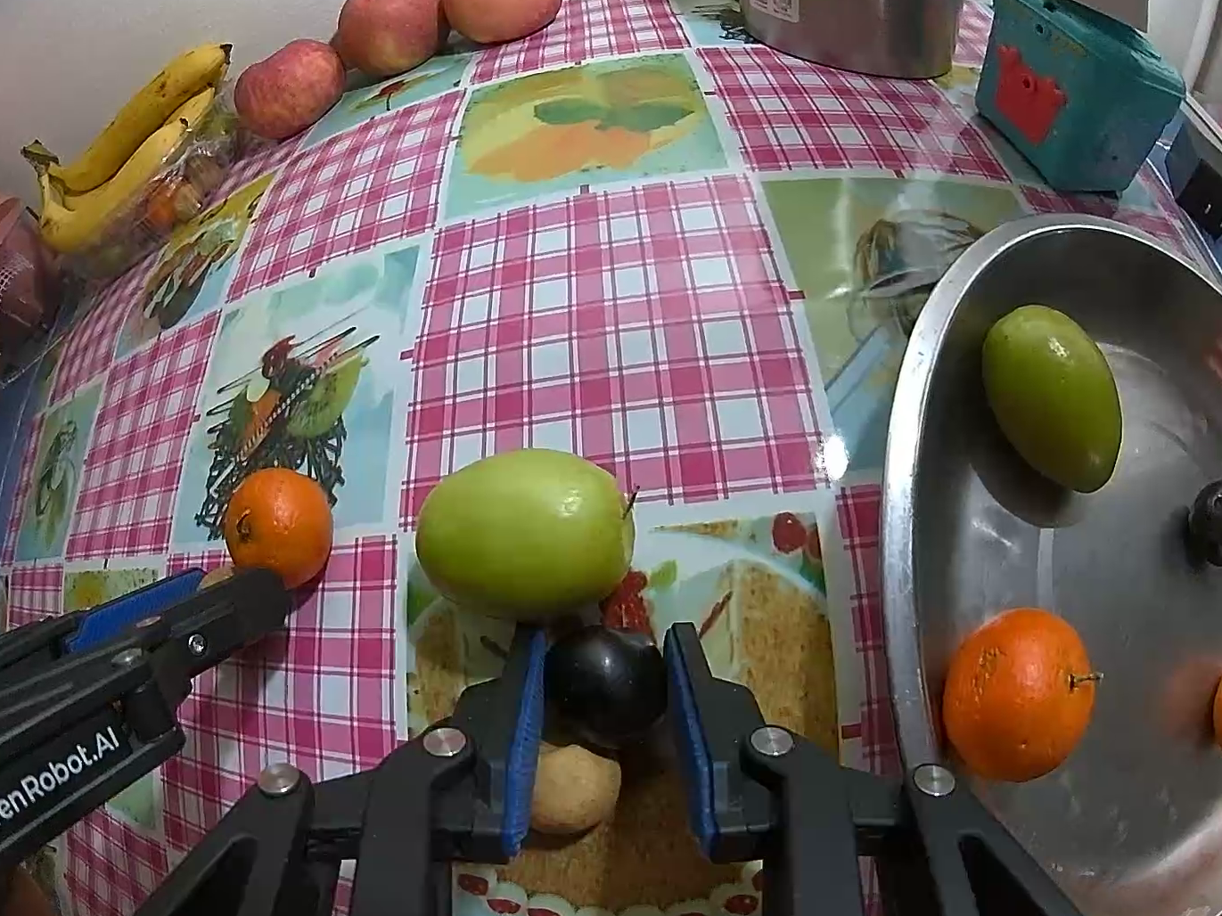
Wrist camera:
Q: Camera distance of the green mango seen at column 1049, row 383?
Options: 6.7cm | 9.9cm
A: 9.9cm
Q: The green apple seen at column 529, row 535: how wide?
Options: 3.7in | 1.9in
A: 1.9in
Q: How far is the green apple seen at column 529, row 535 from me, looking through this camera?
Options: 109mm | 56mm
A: 109mm
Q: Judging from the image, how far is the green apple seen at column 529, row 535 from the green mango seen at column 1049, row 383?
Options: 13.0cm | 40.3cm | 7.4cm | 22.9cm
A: 13.0cm
